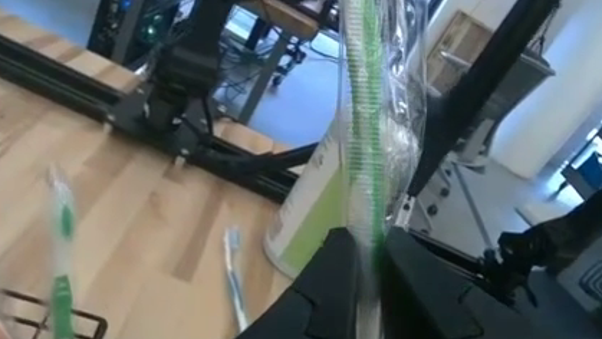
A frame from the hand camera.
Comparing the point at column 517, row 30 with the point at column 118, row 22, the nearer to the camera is the point at column 517, row 30.
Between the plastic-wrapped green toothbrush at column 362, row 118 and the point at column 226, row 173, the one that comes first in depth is the plastic-wrapped green toothbrush at column 362, row 118.
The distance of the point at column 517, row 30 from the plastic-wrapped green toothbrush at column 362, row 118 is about 55cm.
